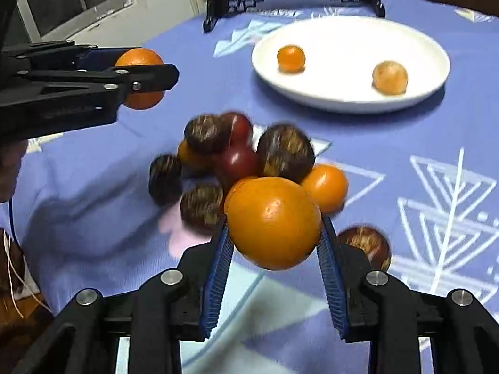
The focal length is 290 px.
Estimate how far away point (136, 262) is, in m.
0.199
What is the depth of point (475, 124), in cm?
26.2
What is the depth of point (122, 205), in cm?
24.6
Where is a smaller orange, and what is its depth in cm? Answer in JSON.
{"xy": [274, 223], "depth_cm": 9.6}
